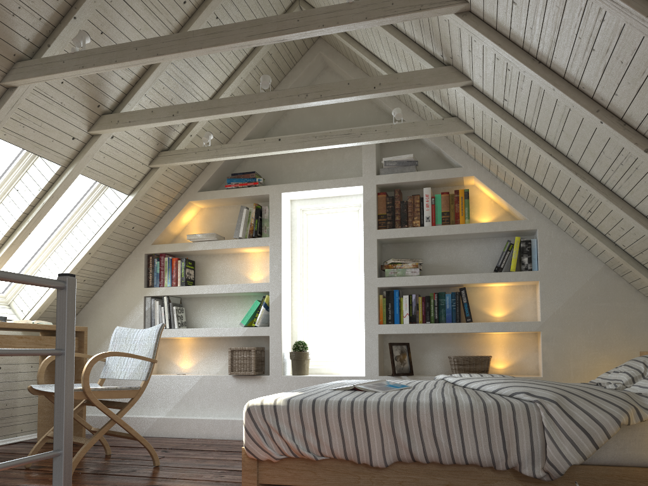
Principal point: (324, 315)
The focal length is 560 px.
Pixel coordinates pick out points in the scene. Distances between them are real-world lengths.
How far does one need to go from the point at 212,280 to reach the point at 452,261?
185 centimetres

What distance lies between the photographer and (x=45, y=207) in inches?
130

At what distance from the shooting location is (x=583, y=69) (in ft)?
5.96

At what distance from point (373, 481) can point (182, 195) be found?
304 centimetres

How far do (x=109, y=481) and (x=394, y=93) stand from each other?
2.34m

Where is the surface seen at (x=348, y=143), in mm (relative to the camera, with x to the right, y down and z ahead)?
(151, -1038, 3371)

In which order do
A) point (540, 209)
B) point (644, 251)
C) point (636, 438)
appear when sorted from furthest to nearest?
point (540, 209)
point (644, 251)
point (636, 438)

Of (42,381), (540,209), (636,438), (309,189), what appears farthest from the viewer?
(309,189)

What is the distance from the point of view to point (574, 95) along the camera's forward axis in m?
1.95

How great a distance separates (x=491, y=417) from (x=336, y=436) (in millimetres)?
518

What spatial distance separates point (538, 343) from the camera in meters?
3.65

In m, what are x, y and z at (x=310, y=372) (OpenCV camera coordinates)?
(-0.10, 0.42, 4.11)

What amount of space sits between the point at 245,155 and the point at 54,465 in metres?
2.59

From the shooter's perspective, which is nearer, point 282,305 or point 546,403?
point 546,403

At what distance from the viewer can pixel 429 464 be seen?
1884 millimetres

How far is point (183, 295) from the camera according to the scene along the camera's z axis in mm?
4281

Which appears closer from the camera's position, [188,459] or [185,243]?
[188,459]

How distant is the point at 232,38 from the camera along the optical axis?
89.3 inches

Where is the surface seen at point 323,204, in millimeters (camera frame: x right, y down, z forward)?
(-2, -830, 4176)

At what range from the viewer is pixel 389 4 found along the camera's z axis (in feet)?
6.87

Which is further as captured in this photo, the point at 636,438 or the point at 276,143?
the point at 276,143

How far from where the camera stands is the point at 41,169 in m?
3.24

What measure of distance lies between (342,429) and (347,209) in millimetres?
2587
